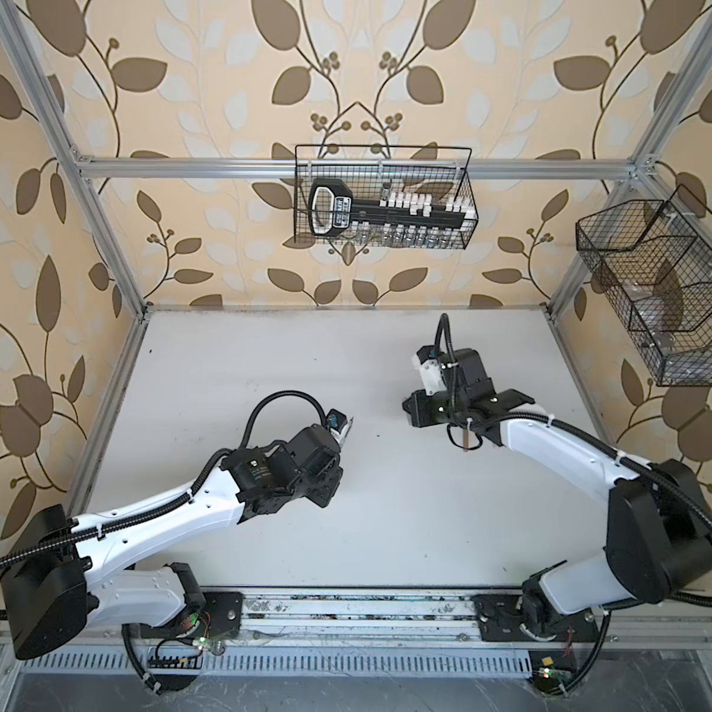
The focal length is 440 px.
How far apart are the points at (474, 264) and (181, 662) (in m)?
1.070
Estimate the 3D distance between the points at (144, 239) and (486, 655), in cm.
112.1
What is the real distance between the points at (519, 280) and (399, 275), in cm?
32.8
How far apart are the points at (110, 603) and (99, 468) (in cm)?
50.5
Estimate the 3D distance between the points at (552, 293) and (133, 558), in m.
1.193
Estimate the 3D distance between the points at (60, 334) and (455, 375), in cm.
79.3
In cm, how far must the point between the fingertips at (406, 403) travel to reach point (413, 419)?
11.0
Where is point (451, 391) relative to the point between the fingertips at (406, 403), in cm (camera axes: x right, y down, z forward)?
3.8, -4.0, -18.4
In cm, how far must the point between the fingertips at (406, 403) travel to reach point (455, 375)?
21.1
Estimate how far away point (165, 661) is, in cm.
73.8
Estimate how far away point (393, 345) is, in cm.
95.0
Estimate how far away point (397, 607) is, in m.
0.767
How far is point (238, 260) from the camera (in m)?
1.138
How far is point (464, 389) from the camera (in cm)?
69.3
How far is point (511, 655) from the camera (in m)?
0.716
